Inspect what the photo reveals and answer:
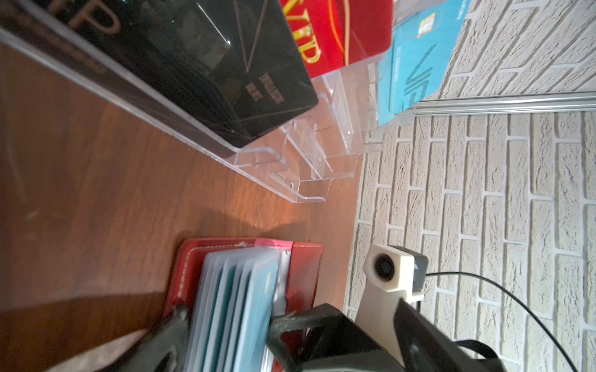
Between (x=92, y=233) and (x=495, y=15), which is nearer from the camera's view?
(x=92, y=233)

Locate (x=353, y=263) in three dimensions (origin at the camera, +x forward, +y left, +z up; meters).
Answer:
(0.685, -0.201, -0.215)

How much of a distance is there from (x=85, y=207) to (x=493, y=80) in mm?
809

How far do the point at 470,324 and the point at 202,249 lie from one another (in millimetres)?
748

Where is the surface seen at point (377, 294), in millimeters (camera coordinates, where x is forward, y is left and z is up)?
(189, -77, -85)

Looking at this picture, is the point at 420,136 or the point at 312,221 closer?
the point at 312,221

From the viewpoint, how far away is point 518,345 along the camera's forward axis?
0.511 metres

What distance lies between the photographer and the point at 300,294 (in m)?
0.187

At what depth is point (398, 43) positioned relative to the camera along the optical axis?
0.119 m

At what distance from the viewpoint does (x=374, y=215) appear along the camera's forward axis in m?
0.686

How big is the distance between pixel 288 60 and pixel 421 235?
697 mm

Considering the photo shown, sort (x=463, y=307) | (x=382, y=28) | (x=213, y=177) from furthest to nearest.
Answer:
(x=463, y=307)
(x=213, y=177)
(x=382, y=28)

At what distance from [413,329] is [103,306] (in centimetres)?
10.9

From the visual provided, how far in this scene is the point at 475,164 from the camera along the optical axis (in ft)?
1.987

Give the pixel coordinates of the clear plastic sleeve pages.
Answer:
(232, 306)

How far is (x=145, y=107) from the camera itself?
0.232 feet

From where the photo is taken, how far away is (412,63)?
0.453 feet

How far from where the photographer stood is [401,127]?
69.9 cm
